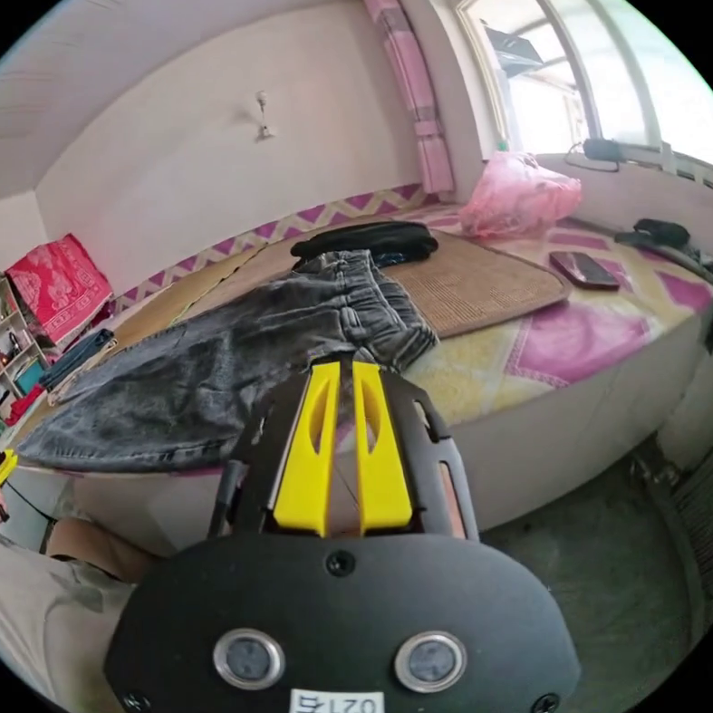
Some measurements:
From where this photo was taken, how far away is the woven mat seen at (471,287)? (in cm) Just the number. 75.1
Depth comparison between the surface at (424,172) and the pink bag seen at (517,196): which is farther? surface at (424,172)
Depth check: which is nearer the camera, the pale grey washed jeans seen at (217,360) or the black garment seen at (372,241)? pale grey washed jeans
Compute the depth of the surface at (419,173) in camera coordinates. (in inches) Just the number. 106.3
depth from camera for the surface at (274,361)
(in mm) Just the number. 568
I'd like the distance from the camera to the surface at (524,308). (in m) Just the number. 0.586
